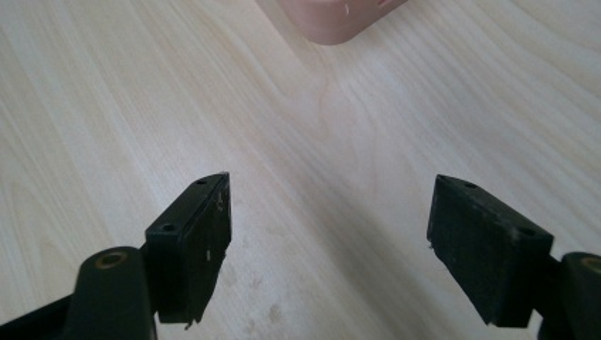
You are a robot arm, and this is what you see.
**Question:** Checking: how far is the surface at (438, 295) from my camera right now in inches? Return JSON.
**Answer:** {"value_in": 5.5}

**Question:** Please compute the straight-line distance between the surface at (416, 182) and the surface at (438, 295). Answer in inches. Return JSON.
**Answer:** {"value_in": 2.1}

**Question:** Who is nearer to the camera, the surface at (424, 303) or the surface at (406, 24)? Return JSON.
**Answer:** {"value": "surface at (424, 303)"}

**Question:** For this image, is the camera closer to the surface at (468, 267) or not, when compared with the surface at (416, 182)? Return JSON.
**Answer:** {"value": true}

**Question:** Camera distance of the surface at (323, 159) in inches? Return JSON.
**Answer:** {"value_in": 6.2}

